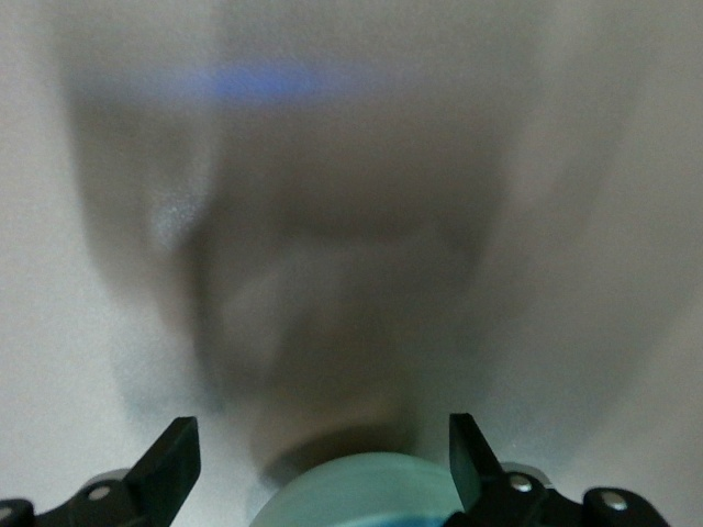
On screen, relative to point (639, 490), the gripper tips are higher.
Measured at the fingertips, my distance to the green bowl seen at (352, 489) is 26 millimeters.
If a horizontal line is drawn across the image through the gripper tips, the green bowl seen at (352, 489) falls below it.
